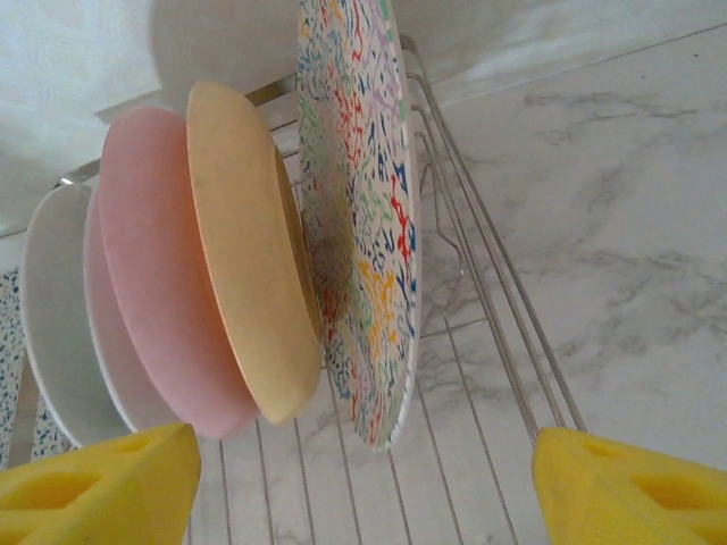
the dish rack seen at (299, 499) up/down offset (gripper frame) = 204 mm down.
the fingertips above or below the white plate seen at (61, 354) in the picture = Below.
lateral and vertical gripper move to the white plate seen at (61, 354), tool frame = 154 mm to the left, 57 mm down.
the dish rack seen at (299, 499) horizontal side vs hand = Left.
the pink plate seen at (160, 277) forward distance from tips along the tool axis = 95 mm.
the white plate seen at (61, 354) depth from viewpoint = 223 mm.
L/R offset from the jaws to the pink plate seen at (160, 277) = 84 mm to the left.
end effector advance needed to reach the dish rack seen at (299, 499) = 151 mm.
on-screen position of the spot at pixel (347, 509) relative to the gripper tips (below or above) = Below.
